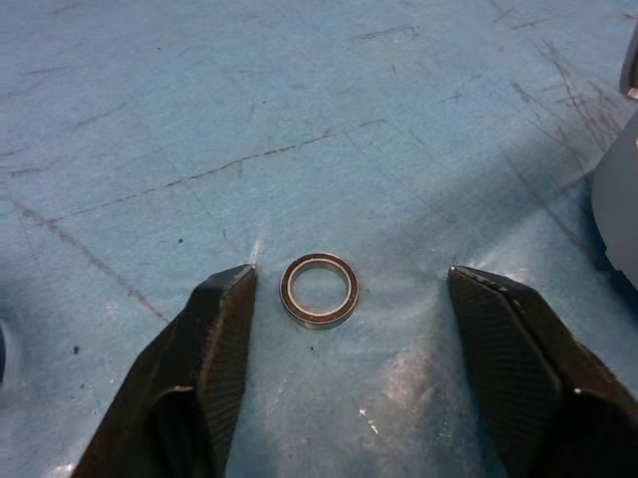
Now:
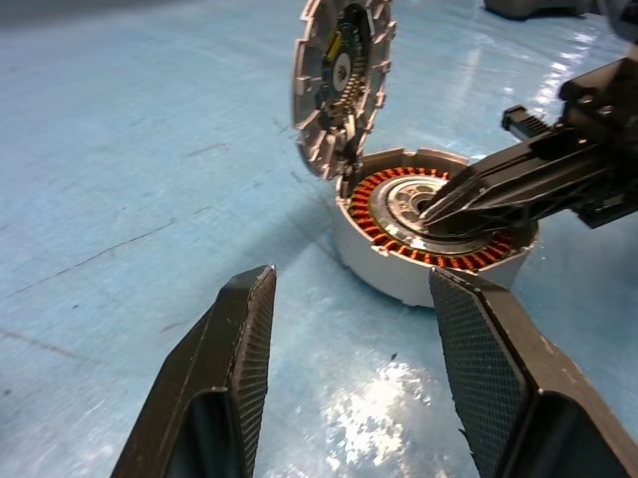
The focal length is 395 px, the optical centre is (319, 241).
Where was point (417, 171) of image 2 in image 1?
out of view
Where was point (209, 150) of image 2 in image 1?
[391, 34]
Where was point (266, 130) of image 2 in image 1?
[477, 13]
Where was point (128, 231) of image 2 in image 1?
[264, 138]
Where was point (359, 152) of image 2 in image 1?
out of view
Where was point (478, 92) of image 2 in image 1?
out of view
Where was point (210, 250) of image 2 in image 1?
[377, 190]
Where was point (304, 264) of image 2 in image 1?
[526, 245]
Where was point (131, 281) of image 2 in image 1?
[257, 217]
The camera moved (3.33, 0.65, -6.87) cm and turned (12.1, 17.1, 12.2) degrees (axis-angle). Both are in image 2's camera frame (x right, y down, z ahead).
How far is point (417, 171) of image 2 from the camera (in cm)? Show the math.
In image 1: out of view, so can't triangulate
Depth by eye ~ 22.1 cm
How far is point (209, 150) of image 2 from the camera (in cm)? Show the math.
In image 1: (391, 34)
Lens distortion: small
Corrected for the turn = (391, 34) rotated by (-12.1, -17.1, -12.2) degrees = (238, 133)
Disparity in x = 238 - 209 = 29 px
Pixels from centre = 238 - 319 = -81 px
Depth = (focal length * move right - pixels from centre * move ahead) / disparity = (395 * 3.33 - (-81) * (-6.87)) / 29 = (1315.35 - 556.47) / 29 = 758.88 / 29 = 26.2 cm
